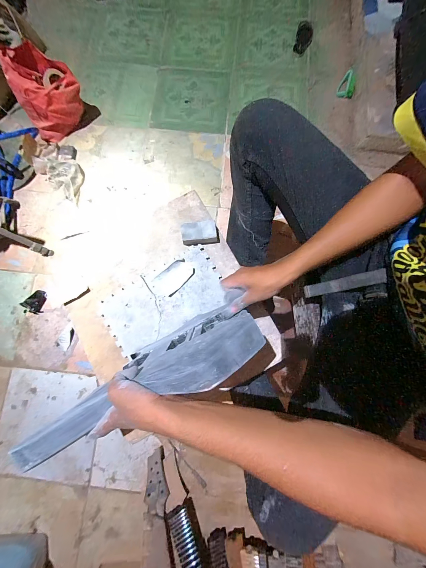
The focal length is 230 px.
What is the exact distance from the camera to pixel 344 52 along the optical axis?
45.24 inches

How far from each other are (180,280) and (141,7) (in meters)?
1.675

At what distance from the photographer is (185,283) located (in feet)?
1.885

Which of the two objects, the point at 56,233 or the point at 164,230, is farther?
the point at 56,233

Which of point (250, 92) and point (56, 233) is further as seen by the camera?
point (250, 92)

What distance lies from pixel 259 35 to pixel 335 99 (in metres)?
0.535

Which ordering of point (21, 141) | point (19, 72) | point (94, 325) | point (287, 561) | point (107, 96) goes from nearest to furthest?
point (94, 325), point (287, 561), point (19, 72), point (21, 141), point (107, 96)

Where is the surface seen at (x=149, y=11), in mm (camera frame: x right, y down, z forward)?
(-353, -1488, 1241)

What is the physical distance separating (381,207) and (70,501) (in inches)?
51.27

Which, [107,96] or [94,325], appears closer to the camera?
[94,325]

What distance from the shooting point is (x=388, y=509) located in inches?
7.41

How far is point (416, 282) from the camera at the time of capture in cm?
28.8

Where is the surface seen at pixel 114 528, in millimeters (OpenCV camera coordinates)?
(-354, 871, 791)

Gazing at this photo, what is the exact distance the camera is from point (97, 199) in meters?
1.051

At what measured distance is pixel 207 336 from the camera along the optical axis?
33.3 centimetres

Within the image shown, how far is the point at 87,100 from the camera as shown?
44.62 inches

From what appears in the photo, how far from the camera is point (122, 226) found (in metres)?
1.022

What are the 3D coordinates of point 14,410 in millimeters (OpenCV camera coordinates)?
(-787, 501, 864)

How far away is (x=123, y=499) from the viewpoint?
0.820 metres

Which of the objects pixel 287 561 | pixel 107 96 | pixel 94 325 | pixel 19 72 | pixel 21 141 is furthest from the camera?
pixel 107 96

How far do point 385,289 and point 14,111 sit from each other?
1.610 meters

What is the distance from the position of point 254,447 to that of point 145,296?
0.422 meters

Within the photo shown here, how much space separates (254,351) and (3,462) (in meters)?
1.135
